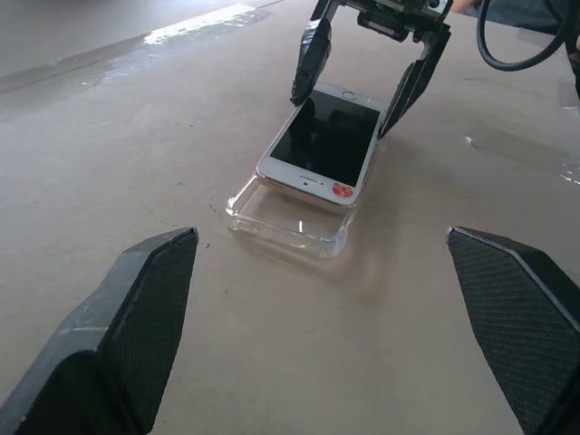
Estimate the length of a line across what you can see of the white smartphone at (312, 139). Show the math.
Physical span: about 5.6 cm
Edge pixels: (282, 128), (370, 161)
Span in the image = sqrt((370 - 282)^2 + (161 - 128)^2) = 94 px
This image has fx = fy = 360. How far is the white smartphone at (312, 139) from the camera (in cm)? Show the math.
Distance from the camera = focal length * physical span / span in the image = 360 * 5.6 / 94 = 21.4 cm
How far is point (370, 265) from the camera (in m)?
0.161
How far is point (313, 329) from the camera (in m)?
0.133
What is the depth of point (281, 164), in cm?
19.5
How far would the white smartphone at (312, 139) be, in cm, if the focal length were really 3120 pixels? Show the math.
Distance from the camera = focal length * physical span / span in the image = 3120 * 5.6 / 94 = 185.9 cm
